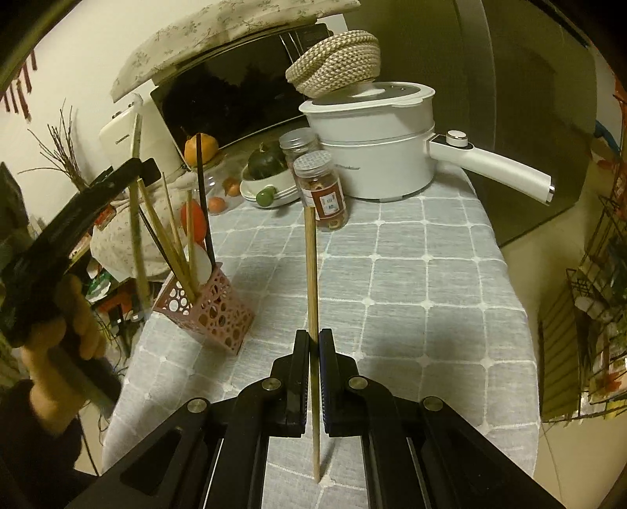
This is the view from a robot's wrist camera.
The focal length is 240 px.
**Which sits further from the lens, the spot at pixel [180, 367] or the green squash at pixel [266, 160]?**
Ranking the green squash at pixel [266, 160] and the spot at pixel [180, 367] by depth, the farther comes out as the green squash at pixel [266, 160].

**Any idea how far the white electric pot at pixel [376, 141] is from the green squash at pixel [266, 160]?**
Measured in 3D, the distance from the white electric pot at pixel [376, 141] to the green squash at pixel [266, 160] is 0.223 m.

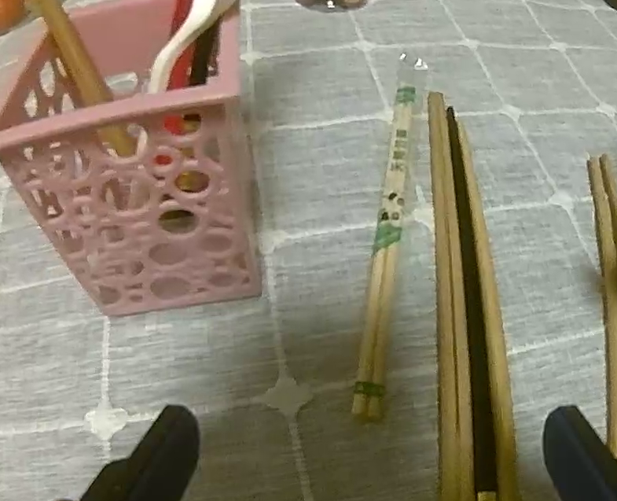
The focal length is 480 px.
**Which sits further from the lens, the printed paper sleeve at pixel [387, 256] or the pink openwork holder at pixel [139, 208]?**
Ranking the pink openwork holder at pixel [139, 208] and the printed paper sleeve at pixel [387, 256] by depth, the farther comes out as the printed paper sleeve.

**Any idea how far the pink openwork holder at pixel [139, 208] is from the printed paper sleeve at pixel [387, 256]?**
Measured in 3D, the distance from the pink openwork holder at pixel [139, 208] to the printed paper sleeve at pixel [387, 256] is 0.100 m.

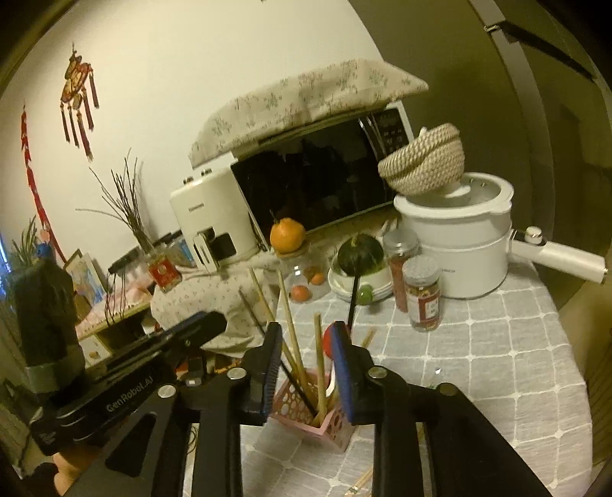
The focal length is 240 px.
**Which sits further from the lens, the pink utensil holder at pixel [325, 421] or the spot at pixel [430, 404]?**
Ranking the spot at pixel [430, 404] and the pink utensil holder at pixel [325, 421] by depth, the farther comes out as the pink utensil holder at pixel [325, 421].

**Any idea how far the spot at pixel [321, 157] is from the woven basket at pixel [425, 161]?**
Measured in 3D, the distance from the spot at pixel [321, 157] to the woven basket at pixel [425, 161] is 0.272 m.

